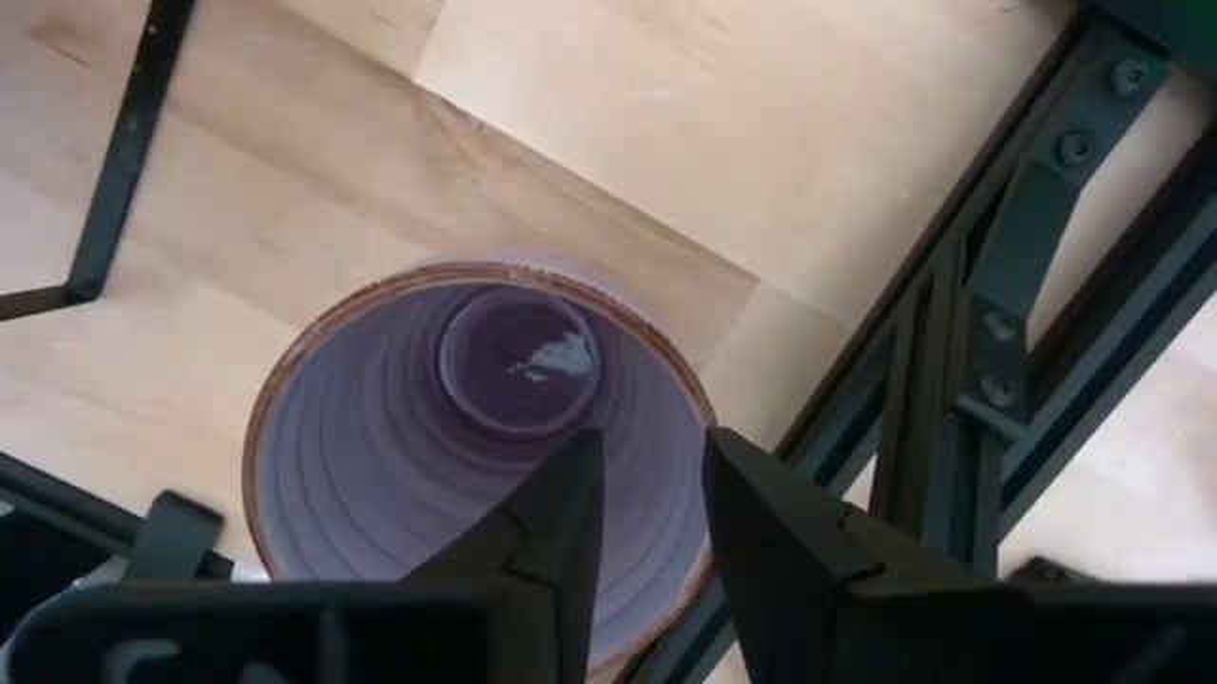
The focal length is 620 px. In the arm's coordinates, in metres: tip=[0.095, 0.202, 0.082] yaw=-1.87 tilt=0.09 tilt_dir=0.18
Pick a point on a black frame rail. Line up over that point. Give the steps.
Black frame rail: at (974, 409)
Going straight down, the gripper lands at: (651, 316)
Error right in the image ≈ 0.073 m
Error up in the image ≈ -0.006 m
Image right, in the arm's axes = (cos(yaw), sin(yaw)) = (cos(-1.87), sin(-1.87)) = (-0.295, -0.956)
Image up, in the arm's axes = (-sin(yaw), cos(yaw)) = (0.956, -0.295)
Move = error right · image right + error up · image up = 0.073 · (-0.295, -0.956) + (-0.006) · (0.956, -0.295) = (-0.027, -0.068) m
Target = tip + move = (0.095, 0.202) + (-0.027, -0.068) = (0.068, 0.134) m
Length of the move = √((-0.027)² + (-0.068)²) = 0.073 m
Already lined up (within 0.02 m)? 0.073 ≥ 0.02, so no
